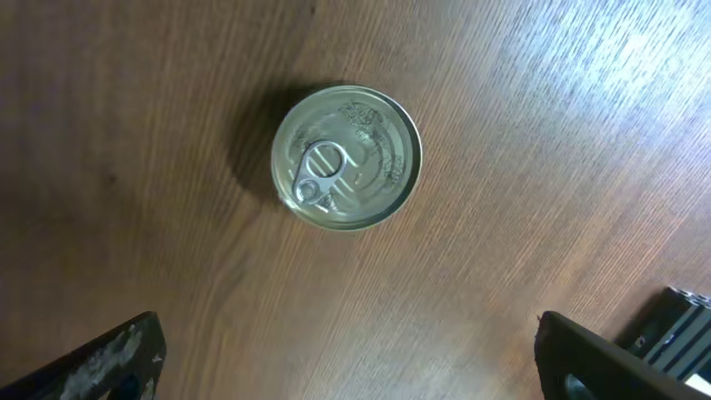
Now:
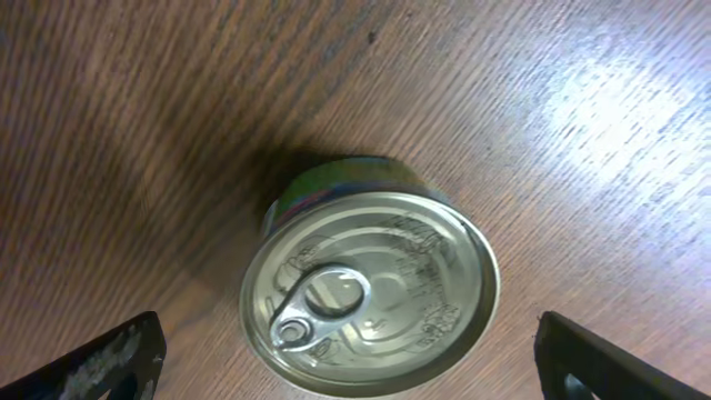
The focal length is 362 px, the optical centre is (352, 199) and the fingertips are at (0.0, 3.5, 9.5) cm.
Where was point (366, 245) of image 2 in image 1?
[335, 125]
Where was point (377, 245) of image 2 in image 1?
[340, 123]
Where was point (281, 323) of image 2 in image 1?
[299, 186]
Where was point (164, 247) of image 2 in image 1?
[224, 171]
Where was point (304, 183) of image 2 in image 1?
[295, 103]
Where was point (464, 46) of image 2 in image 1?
[368, 1]
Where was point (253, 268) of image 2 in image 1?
[274, 153]
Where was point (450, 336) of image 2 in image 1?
[403, 177]
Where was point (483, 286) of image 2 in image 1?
[412, 138]
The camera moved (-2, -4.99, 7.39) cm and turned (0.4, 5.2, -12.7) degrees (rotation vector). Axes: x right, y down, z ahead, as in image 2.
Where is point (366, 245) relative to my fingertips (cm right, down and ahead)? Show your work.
Same point in image 1: (335, 125)
Lens distortion: small
Without the rotation = (335, 125) rotated by (-0.4, -5.2, 12.7) degrees = (319, 122)
Parallax in y = 122 - 245 = -123 px
Pixels from centre = 122 - 199 = -77 px
Depth = (focal length * move down - pixels from centre * move ahead) / parallax = (362 * (-4.99) - (-77) * 7.39) / (-123) = (-1806.38 - (-569.03)) / (-123) = -1237.35 / (-123) = 10.1 cm
Right of the camera = (x - centre x) * depth / focal length = (366 - 352) * 10.1 / 362 = 0.4 cm
Down from the camera = (y - centre y) * depth / focal length = (245 - 199) * 10.1 / 362 = 1.3 cm
Offset = (right, down, depth) - fingertips = (0.4, 1.3, 10.1) - (0.0, 3.5, 9.5) = (0.4, -2.2, 0.6) cm
Is that point where the fingertips would close? maybe
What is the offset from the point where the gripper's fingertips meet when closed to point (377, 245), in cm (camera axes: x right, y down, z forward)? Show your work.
Same point in image 1: (340, 123)
Lens distortion: small
Without the rotation = (340, 123) rotated by (-0.4, -5.2, 12.7) degrees = (324, 121)
Parallax in y = 121 - 245 = -124 px
Pixels from centre = 121 - 199 = -78 px
Depth = (focal length * move down - pixels from centre * move ahead) / parallax = (362 * (-4.99) - (-78) * 7.39) / (-124) = (-1806.38 - (-576.42)) / (-124) = -1229.96 / (-124) = 9.9 cm
Right of the camera = (x - centre x) * depth / focal length = (377 - 352) * 9.9 / 362 = 0.7 cm
Down from the camera = (y - centre y) * depth / focal length = (245 - 199) * 9.9 / 362 = 1.3 cm
Offset = (right, down, depth) - fingertips = (0.7, 1.3, 9.9) - (0.0, 3.5, 9.5) = (0.7, -2.2, 0.4) cm
Is that point where the fingertips would close? no
